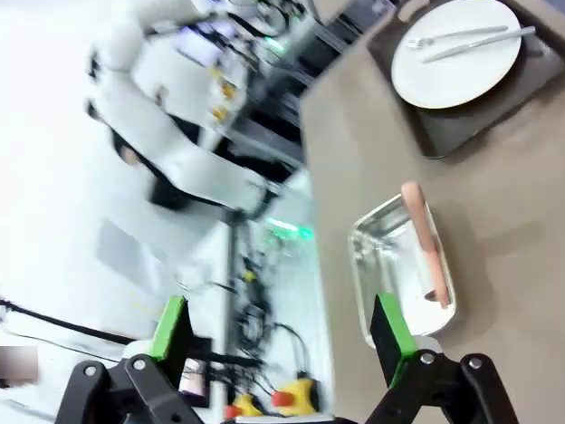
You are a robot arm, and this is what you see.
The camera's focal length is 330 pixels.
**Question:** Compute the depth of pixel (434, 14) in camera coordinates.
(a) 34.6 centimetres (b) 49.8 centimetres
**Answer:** b

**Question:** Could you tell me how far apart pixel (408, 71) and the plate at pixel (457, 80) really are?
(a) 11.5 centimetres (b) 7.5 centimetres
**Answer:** a

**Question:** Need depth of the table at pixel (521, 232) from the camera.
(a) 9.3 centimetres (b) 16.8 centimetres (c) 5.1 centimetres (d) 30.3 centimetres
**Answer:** d

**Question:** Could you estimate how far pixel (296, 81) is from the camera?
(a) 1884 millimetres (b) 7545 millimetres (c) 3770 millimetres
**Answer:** a

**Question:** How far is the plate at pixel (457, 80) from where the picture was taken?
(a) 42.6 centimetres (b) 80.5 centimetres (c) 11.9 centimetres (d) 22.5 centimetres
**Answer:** a

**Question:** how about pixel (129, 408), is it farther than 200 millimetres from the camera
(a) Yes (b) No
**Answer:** b

